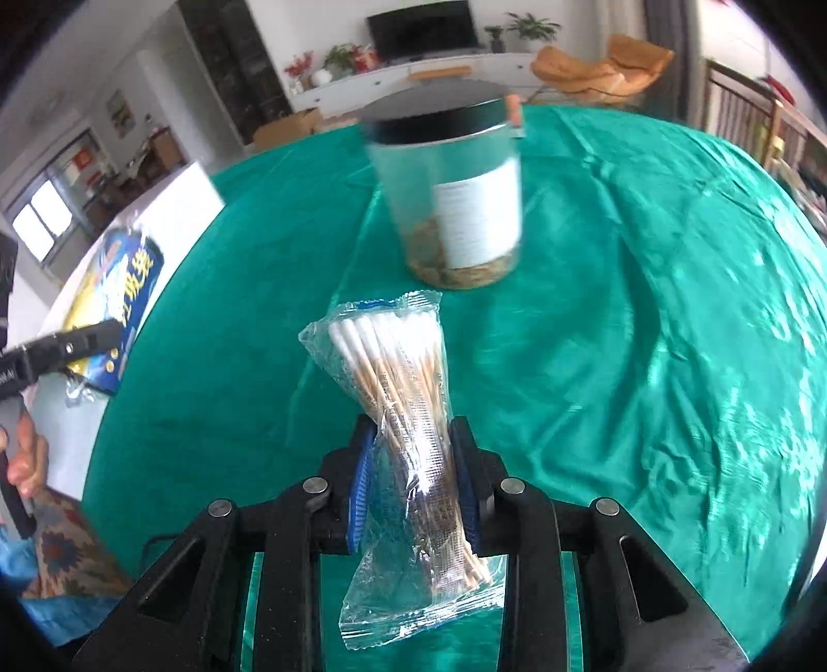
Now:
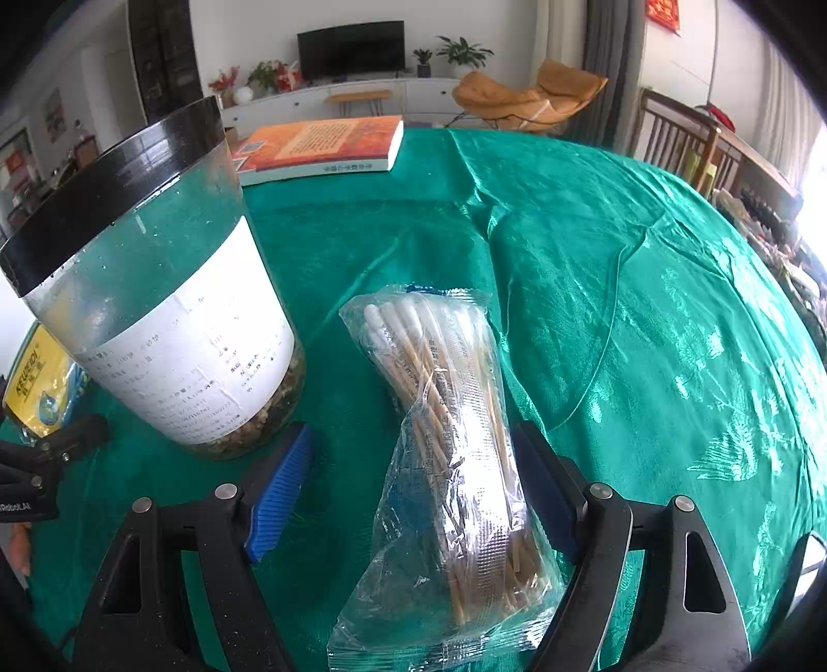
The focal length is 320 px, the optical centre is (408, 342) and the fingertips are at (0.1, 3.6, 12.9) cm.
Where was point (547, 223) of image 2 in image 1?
[639, 176]
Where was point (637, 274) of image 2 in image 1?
[701, 212]
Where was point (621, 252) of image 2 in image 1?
[688, 196]
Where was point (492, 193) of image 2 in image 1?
[600, 155]
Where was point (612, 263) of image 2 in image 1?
[683, 202]
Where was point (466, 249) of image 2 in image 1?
[595, 189]
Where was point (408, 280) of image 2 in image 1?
[562, 203]
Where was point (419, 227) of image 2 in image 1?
[562, 174]
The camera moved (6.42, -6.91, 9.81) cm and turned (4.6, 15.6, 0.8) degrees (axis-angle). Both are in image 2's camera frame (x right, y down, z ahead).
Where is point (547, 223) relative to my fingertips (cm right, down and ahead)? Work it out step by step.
In image 1: (639, 176)
Lens distortion: too large to triangulate
Depth by eye ≈ 21.5 cm
Right of the camera ≈ 10.5 cm
Down from the camera ≈ -9.0 cm
Offset = (right, down, depth) − fingertips = (10.5, -9.0, 21.5) − (0.1, 3.6, 12.9) = (10.4, -12.6, 8.6) cm
Between the fingers? no
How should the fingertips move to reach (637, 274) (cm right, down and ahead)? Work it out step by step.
In image 1: (701, 212)
Lens distortion: too large to triangulate
Depth by eye ≈ 18.1 cm
Right of the camera ≈ 16.2 cm
Down from the camera ≈ -4.8 cm
Offset = (right, down, depth) − fingertips = (16.2, -4.8, 18.1) − (0.1, 3.6, 12.9) = (16.1, -8.4, 5.2) cm
Between the fingers? no
